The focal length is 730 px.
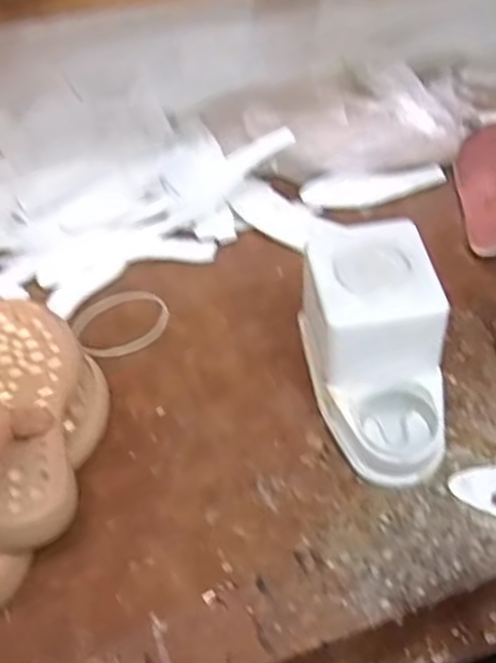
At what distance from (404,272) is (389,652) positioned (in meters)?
0.307

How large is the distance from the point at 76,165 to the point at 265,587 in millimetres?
507

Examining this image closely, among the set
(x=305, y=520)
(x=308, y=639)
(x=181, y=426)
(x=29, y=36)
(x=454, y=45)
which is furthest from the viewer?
(x=454, y=45)

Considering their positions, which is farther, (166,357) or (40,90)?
(40,90)

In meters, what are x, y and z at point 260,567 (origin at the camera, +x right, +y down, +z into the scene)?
(0.010, 0.182, 0.551)

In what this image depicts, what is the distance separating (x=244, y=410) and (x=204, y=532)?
0.396 feet

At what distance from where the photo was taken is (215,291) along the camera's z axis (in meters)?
0.743

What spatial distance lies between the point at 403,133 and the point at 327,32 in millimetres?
146

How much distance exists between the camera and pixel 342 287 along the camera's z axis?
58.7cm

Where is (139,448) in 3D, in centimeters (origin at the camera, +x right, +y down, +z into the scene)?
(-9.2, 10.2, 63.1)

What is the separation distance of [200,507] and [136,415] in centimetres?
11.0

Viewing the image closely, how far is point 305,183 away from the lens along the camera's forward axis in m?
0.852

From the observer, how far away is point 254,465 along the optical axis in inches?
23.81

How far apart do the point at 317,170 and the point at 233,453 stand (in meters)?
0.381

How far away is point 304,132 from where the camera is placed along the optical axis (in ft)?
2.757

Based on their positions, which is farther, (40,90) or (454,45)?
(454,45)

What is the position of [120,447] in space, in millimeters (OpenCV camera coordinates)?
(-108, 101, 632)

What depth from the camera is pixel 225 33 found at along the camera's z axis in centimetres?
84.5

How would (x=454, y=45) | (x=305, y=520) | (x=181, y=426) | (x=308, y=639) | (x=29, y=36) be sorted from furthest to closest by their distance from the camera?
1. (x=454, y=45)
2. (x=29, y=36)
3. (x=181, y=426)
4. (x=305, y=520)
5. (x=308, y=639)

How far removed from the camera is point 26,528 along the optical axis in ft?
1.744

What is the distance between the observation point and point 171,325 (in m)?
0.709

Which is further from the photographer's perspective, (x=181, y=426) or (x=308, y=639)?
(x=181, y=426)

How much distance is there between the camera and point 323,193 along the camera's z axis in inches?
33.50
